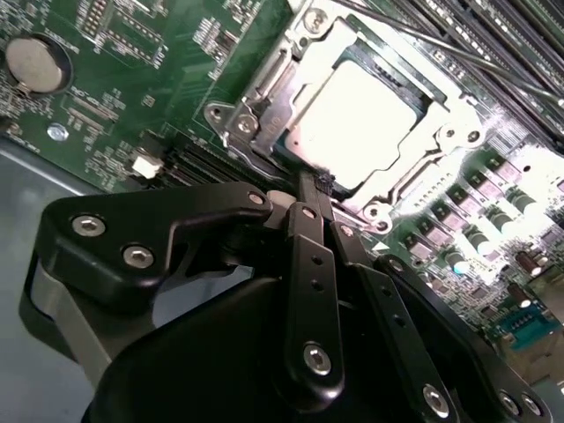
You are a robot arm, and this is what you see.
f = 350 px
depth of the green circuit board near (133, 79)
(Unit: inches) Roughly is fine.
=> Its depth is about 5 inches.
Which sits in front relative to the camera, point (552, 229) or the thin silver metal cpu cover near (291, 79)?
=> The thin silver metal cpu cover near (291, 79).
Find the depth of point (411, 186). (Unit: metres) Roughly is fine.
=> The depth is 0.16 metres.
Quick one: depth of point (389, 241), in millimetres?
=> 176 millimetres from the camera.
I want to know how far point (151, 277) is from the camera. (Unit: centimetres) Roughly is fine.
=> 7 centimetres, roughly.
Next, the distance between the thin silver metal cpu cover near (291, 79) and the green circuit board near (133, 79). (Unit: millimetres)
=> Estimated: 64 millimetres.
